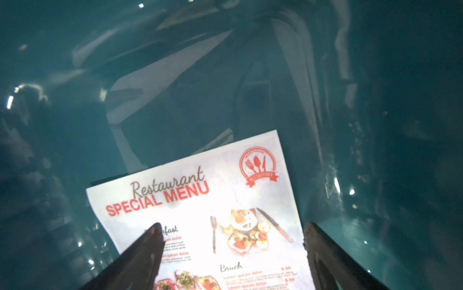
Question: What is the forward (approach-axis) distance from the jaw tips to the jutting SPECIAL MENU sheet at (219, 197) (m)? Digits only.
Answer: 0.020

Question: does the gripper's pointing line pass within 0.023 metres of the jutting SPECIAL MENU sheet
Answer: yep

